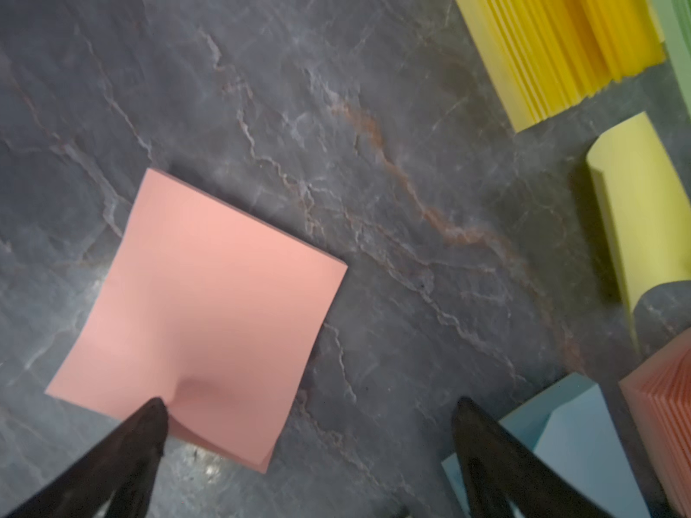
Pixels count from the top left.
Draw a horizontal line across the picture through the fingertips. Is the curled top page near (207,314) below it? No
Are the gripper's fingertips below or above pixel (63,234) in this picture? Below
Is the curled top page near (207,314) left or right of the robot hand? Left
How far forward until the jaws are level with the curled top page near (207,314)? 0.027 metres
